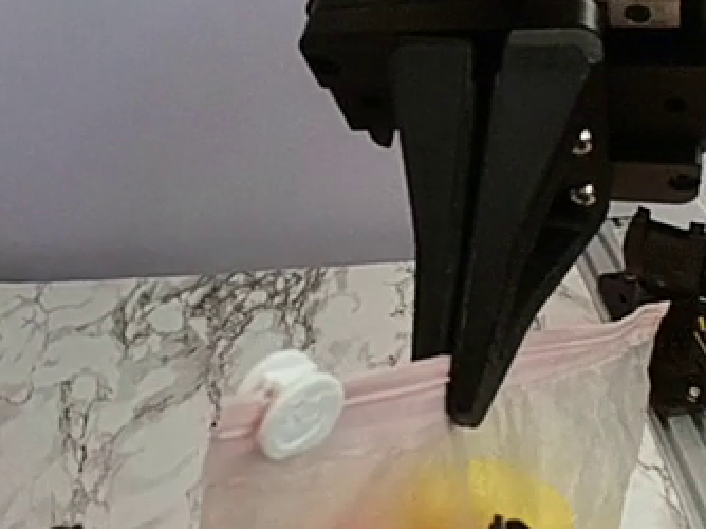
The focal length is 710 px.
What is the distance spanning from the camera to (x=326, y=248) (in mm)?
822

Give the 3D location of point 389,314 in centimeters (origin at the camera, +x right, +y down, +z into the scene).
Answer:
(3.7, 5.0, 71.4)

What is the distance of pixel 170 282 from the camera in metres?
0.79

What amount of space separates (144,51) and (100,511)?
45.3 centimetres

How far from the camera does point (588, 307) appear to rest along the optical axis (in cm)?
69.6

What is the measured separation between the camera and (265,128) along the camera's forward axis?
2.434 feet

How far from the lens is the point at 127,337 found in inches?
27.93

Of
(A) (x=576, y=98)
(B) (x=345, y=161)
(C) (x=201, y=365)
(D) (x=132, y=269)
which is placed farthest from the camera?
(D) (x=132, y=269)

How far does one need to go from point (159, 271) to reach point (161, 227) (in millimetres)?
62

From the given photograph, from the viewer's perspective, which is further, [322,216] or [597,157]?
[322,216]

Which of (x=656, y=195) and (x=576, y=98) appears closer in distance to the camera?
(x=576, y=98)

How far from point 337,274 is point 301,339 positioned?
4.42 inches

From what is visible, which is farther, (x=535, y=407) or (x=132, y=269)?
(x=132, y=269)

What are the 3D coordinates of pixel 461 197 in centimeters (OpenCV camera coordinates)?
(2.2, -1.3, 14.1)

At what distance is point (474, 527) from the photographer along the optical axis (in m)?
0.14

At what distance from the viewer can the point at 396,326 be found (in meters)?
0.70

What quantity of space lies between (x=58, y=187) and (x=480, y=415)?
0.75 meters

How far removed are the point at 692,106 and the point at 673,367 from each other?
48.7 cm

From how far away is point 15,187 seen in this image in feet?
2.56

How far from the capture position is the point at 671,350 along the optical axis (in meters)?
0.58

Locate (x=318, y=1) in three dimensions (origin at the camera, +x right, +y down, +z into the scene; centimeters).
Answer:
(-0.8, -6.4, 16.7)

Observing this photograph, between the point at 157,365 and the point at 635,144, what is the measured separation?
58.0 centimetres

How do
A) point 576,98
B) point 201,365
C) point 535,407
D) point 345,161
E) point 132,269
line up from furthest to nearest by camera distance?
1. point 132,269
2. point 345,161
3. point 201,365
4. point 535,407
5. point 576,98
